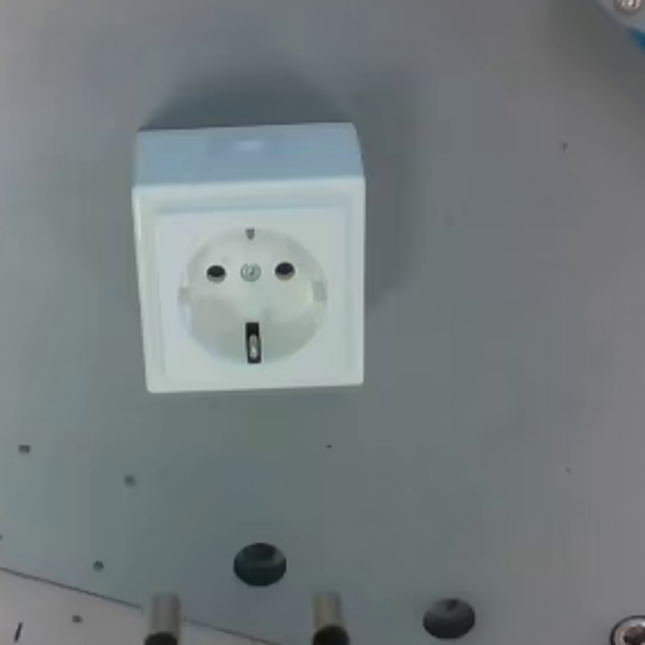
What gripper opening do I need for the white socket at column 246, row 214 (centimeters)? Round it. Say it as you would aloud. Six centimetres.
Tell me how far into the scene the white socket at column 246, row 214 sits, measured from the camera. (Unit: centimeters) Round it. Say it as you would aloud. Thirty-six centimetres.
